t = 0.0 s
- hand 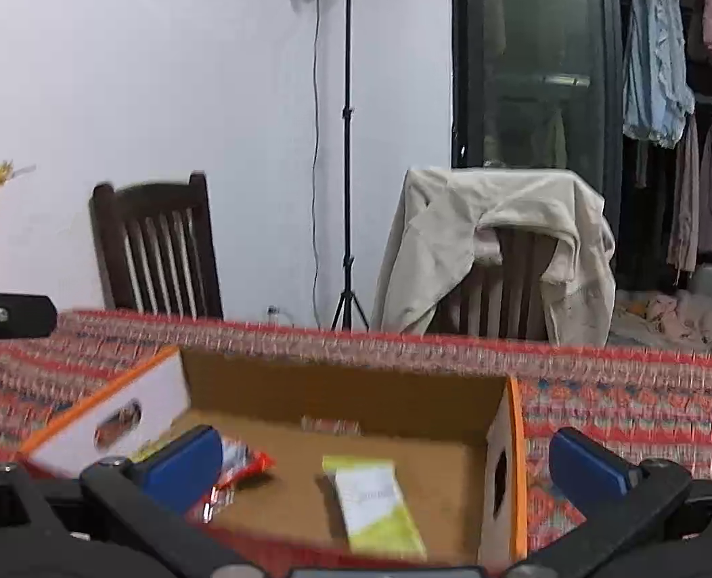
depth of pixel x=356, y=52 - 1.79 metres
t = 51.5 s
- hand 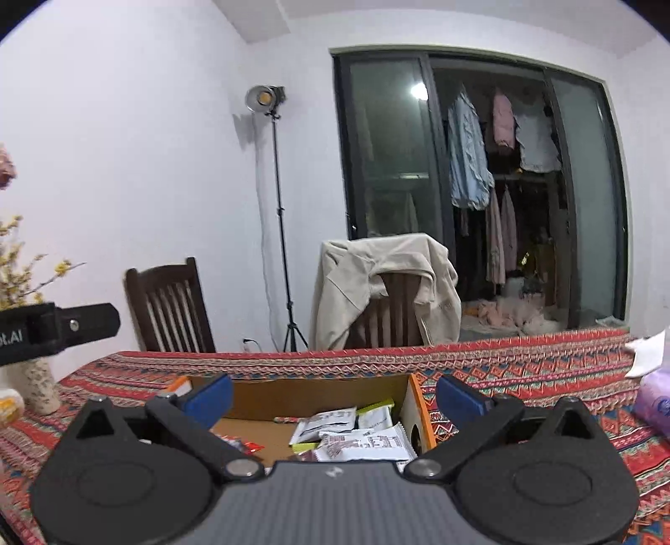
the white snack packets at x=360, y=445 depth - 0.25 metres
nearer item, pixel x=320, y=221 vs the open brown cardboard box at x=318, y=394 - the open brown cardboard box at x=318, y=394
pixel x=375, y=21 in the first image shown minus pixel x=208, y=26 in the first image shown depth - 0.51 metres
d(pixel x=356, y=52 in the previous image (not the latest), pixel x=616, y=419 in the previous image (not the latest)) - 1.71 metres
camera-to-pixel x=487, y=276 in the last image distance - 3.00 metres
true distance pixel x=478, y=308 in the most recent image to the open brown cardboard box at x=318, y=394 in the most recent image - 3.22 metres
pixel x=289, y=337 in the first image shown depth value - 0.71 metres
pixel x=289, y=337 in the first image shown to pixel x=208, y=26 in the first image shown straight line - 1.03 metres
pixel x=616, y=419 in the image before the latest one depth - 0.46 metres
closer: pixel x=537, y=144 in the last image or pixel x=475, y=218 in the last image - pixel x=537, y=144 in the last image
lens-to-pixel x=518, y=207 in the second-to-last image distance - 1.14 metres
